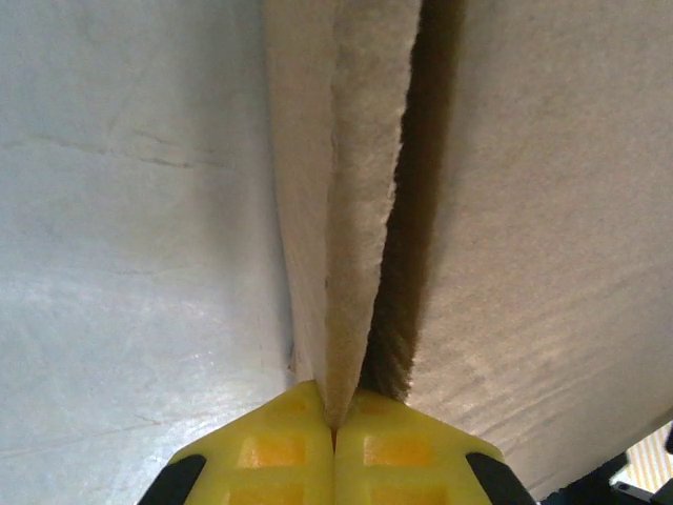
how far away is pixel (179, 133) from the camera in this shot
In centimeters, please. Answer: 8.3
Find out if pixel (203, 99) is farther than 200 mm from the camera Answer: no
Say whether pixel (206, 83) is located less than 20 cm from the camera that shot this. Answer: yes
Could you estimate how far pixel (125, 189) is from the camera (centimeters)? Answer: 8.4
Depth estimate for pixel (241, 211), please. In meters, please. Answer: 0.099
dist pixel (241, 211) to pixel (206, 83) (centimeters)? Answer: 3.0
